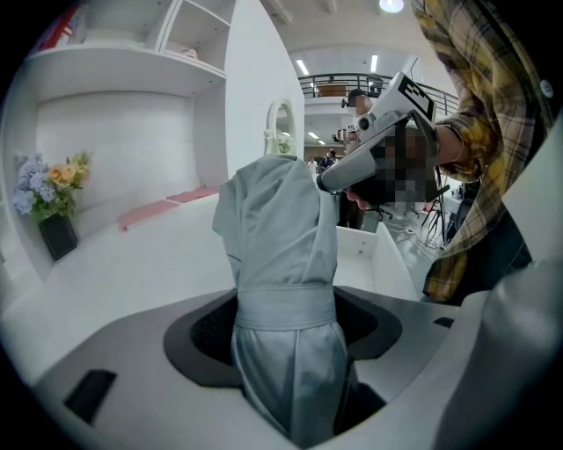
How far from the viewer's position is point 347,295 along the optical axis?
0.280 feet

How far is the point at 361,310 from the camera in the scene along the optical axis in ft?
0.22

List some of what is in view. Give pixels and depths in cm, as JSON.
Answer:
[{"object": "folded pale grey fabric umbrella", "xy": [280, 229], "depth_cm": 9.5}]

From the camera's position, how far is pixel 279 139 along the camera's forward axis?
103.4cm

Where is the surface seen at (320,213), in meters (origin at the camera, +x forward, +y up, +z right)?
(0.101, 0.009, 0.029)

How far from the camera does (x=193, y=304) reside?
0.07 meters

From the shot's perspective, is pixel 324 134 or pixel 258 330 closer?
pixel 258 330

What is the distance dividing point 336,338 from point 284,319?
42 millimetres

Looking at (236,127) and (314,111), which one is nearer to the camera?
(236,127)

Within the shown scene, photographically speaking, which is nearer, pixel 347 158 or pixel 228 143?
pixel 347 158

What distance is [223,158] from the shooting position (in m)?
0.49

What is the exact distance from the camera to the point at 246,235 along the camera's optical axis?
0.10m

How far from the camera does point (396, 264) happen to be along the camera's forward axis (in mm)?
202

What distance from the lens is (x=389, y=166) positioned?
10.7 centimetres

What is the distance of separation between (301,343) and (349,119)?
15.466ft

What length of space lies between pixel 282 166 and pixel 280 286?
0.303ft

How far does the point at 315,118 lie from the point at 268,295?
4695mm

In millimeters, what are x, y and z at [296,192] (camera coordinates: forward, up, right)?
(101, 25, 11)
